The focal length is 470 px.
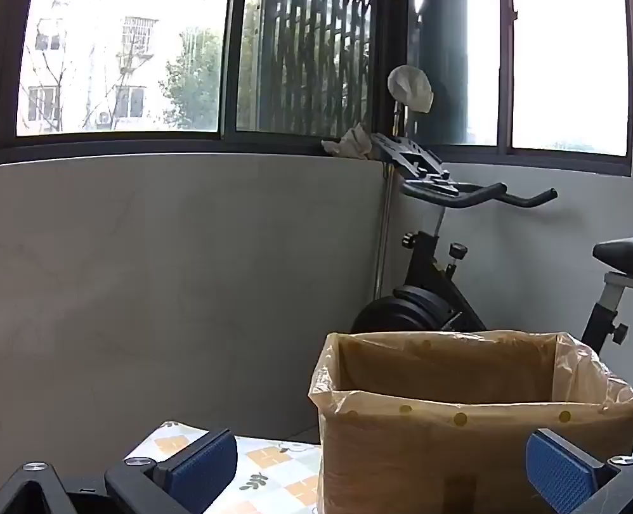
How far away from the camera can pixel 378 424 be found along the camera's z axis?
1.163 ft

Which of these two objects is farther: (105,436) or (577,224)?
(577,224)

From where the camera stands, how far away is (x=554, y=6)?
149.0 cm

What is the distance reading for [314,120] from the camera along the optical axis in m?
1.922

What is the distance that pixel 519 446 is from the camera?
1.106 feet

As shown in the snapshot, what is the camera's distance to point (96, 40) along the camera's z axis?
1252 mm

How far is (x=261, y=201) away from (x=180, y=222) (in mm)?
299

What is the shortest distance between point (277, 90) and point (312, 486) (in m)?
1.562

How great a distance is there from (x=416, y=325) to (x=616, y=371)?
0.688 meters

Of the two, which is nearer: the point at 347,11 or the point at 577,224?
the point at 577,224

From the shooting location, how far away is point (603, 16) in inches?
52.93

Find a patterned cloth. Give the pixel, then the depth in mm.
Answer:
[262,502], 560 mm

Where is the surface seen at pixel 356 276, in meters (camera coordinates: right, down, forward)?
(0.157, 0.074, 1.851)

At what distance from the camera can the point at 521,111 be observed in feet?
5.466

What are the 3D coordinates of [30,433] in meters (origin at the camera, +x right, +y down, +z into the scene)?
(-0.781, 0.428, 1.030)

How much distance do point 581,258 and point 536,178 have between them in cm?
31.4

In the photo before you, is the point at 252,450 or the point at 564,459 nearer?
the point at 564,459

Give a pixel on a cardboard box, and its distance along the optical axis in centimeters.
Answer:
(478,458), 34.6 centimeters

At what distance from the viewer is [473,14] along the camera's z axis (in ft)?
5.860
